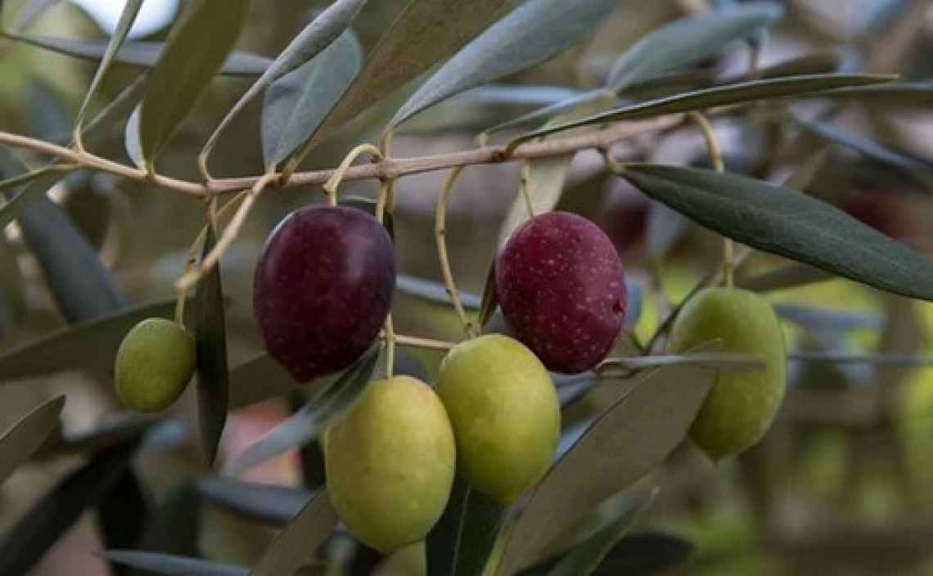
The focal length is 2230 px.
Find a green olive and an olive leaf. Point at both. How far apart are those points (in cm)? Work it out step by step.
Green olive: at (735, 387), depth ≈ 33.4 cm
Olive leaf: at (211, 355), depth ≈ 31.0 cm
Gap in the image plane ≈ 7.6 cm
Depth gap = 33.4 - 31.0 = 2.4 cm
Straight-line distance = √(gap in the image plane² + depth gap²) = √(7.6² + 2.4²) = 8.0 cm
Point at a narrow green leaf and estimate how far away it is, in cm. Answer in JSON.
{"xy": [717, 99], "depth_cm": 31.5}
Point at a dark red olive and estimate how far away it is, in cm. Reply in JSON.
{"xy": [324, 288], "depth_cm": 28.1}
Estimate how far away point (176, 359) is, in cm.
30.4
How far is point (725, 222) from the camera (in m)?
0.33
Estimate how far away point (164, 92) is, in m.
0.29
